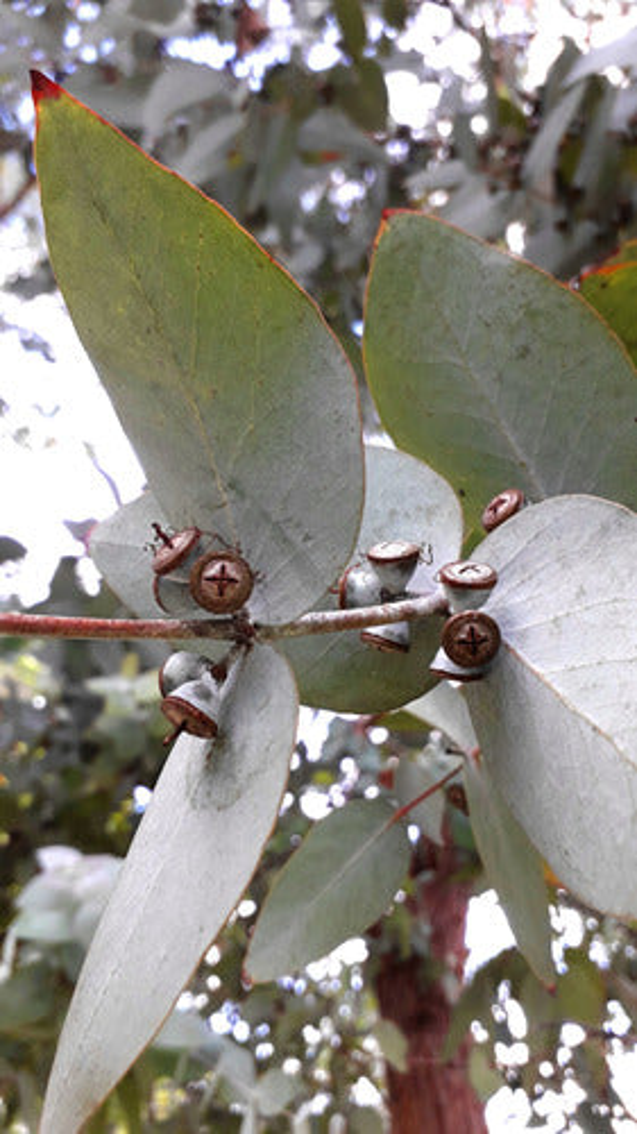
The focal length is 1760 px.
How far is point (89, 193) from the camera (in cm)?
22.5
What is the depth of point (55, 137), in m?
0.225
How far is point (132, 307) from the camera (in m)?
0.228
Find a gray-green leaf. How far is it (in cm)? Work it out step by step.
Location: (345, 652)
Opposite edges: (345, 711), (425, 466)
Apparent size = √((425 - 345)² + (711 - 466)²) = 258 px
True size ≈ 3.9 cm
Distance = focal length · true size / apparent size = 1760 · 3.9 / 258 = 26.6 cm
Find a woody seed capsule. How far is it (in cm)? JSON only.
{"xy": [193, 708], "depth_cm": 22.7}
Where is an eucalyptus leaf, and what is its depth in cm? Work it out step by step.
Location: (202, 357)
Opposite edges: (39, 75), (334, 574)
Apparent size = √((334 - 39)² + (574 - 75)²) = 580 px
True size ≈ 7.5 cm
Distance = focal length · true size / apparent size = 1760 · 7.5 / 580 = 22.8 cm
